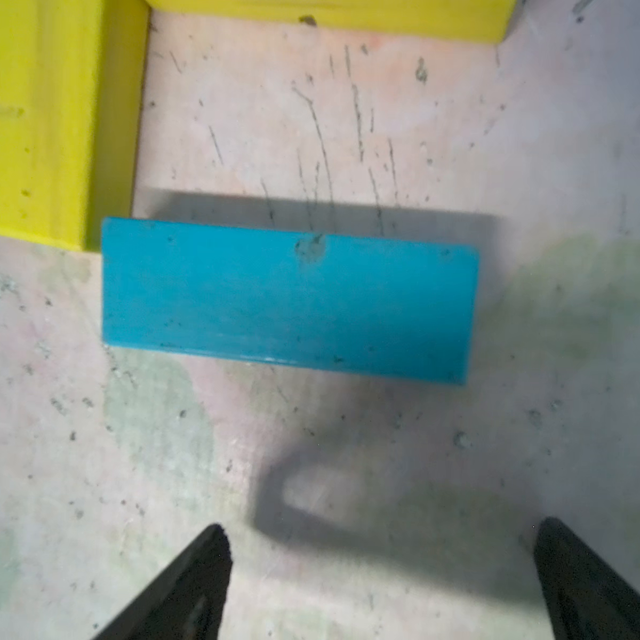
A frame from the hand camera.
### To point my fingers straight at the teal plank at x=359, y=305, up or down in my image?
Up.

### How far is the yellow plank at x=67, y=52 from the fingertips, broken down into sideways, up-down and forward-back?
Left 7.2 cm, then up 10.5 cm, then forward 3.9 cm.

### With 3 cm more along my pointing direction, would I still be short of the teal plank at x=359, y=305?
No.

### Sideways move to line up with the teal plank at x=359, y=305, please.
Left 0.4 cm.

